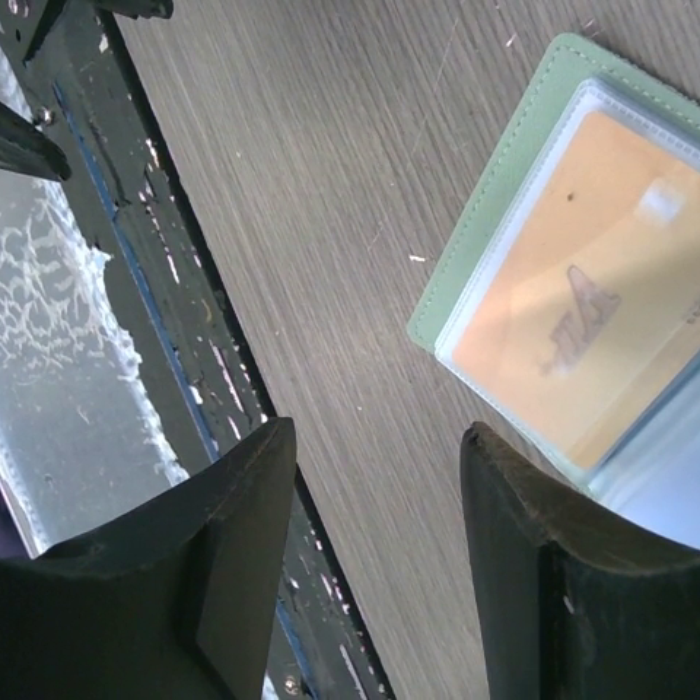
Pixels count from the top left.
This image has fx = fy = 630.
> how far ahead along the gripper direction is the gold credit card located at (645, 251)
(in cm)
3 cm
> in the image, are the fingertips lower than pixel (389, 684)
no
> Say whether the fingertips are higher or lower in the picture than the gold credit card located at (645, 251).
lower
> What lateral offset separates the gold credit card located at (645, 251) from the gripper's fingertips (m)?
0.06 m right
